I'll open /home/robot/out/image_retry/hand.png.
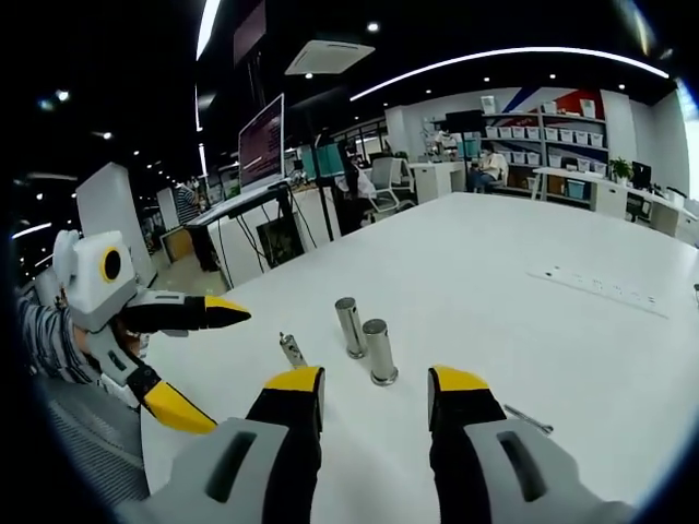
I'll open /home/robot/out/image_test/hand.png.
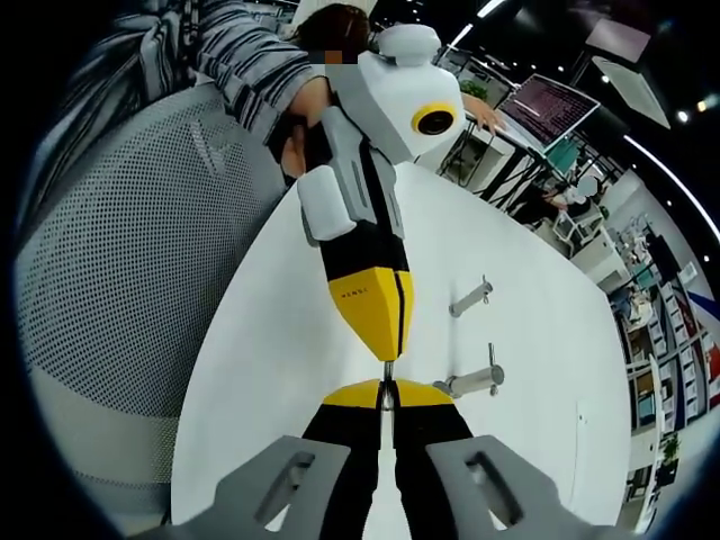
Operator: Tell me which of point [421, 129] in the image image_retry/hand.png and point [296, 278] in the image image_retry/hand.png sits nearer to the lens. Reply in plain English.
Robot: Point [296, 278] in the image image_retry/hand.png is nearer.
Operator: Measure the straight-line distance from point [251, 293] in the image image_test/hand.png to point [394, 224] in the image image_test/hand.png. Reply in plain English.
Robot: roughly 14.8 cm
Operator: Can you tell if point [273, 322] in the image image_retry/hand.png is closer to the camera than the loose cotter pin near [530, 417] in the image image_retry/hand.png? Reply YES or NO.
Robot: NO
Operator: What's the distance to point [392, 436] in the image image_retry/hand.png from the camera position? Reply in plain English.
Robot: It's 14.2 cm away.
